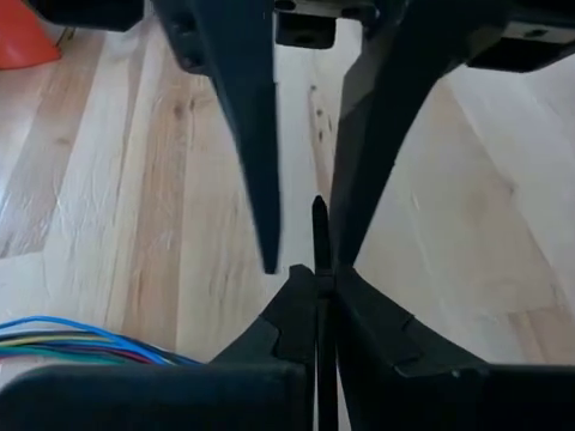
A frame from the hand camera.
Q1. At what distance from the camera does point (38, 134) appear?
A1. ~295 millimeters

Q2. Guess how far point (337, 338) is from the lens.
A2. ~90 millimeters

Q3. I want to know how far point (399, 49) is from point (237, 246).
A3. ~140 millimeters

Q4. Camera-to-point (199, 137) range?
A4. ~261 millimeters

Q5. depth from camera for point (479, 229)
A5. ~189 millimeters

